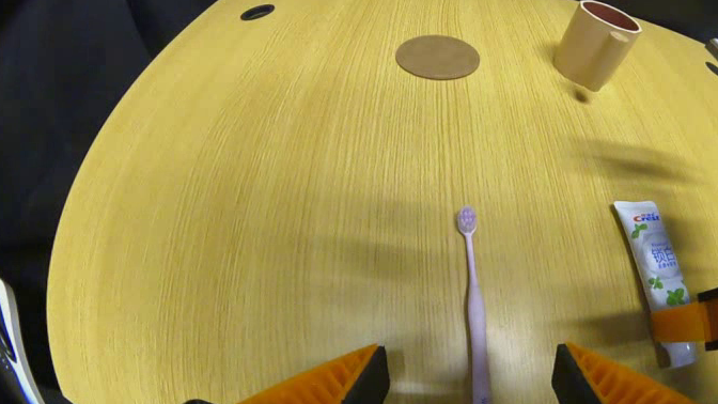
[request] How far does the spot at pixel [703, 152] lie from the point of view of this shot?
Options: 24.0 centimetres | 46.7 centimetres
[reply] 24.0 centimetres
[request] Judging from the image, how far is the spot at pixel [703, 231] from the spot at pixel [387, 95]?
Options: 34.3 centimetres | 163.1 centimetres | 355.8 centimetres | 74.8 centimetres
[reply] 34.3 centimetres
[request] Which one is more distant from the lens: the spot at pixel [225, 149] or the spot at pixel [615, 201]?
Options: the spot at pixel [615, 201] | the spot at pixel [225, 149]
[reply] the spot at pixel [225, 149]
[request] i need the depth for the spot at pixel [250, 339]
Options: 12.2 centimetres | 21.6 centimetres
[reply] 21.6 centimetres
